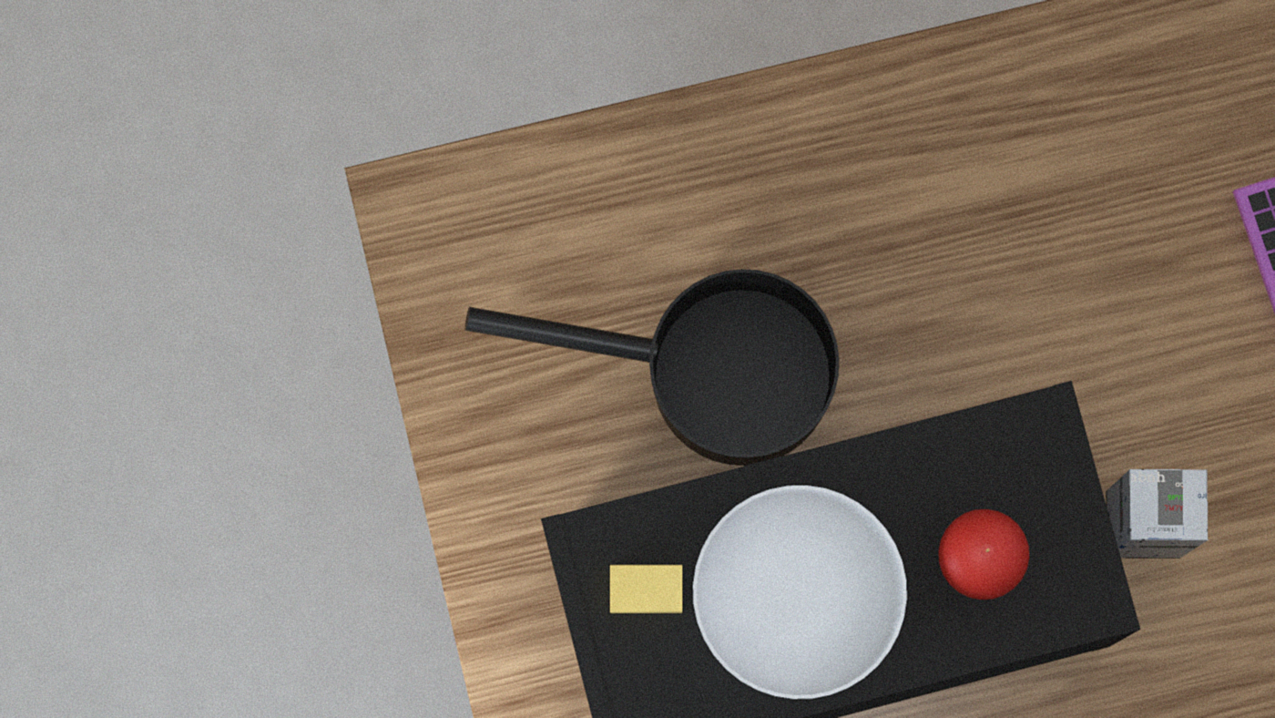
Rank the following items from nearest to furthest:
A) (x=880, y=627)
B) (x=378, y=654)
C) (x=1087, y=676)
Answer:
1. (x=880, y=627)
2. (x=1087, y=676)
3. (x=378, y=654)

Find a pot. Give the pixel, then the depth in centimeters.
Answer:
(719, 362), 368.7 centimeters

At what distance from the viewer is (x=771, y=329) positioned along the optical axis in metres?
3.691

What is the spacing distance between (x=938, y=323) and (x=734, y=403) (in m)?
0.202

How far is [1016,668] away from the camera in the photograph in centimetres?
363.6

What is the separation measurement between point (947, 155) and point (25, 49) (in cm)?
116.5

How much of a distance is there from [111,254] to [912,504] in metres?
1.239

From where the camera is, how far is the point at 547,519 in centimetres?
342.6

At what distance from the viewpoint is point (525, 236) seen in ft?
12.164

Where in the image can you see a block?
(646, 589)

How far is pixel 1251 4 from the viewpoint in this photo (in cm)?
373.2

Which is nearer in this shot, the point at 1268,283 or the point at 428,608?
the point at 1268,283

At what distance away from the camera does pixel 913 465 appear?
3.431 metres

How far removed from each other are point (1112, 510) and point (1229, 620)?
0.511 feet

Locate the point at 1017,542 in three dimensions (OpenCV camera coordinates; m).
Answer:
(0.318, 0.153, 3.361)

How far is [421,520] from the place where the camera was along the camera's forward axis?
4300mm

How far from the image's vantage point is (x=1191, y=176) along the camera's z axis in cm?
371.1

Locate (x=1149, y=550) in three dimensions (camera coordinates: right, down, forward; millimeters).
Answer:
(457, 171, 3583)

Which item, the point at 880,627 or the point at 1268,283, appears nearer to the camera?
the point at 880,627
